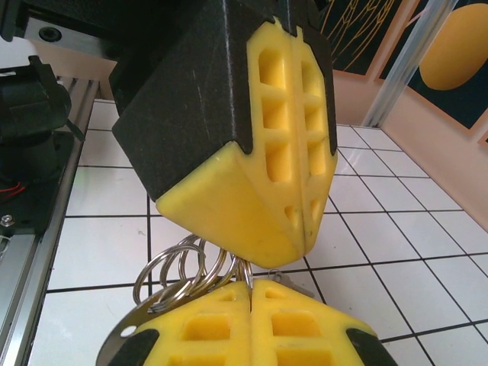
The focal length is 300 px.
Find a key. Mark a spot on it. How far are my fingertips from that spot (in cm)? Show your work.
Where the fingertips would meet: at (250, 297), depth ≈ 9.3 cm
Key: at (275, 274), depth ≈ 37.3 cm
Ahead = object depth - fingertip depth = 37.3 - 9.3 = 28.0 cm
Right of the fingertips ≈ 3.7 cm
Down from the fingertips ≈ 7.5 cm
Distance = √(ahead² + right² + down²) = √(28.0² + 3.7² + 7.5²) = 29.2 cm
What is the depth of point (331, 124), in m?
0.098
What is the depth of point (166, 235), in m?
0.380
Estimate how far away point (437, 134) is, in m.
0.698
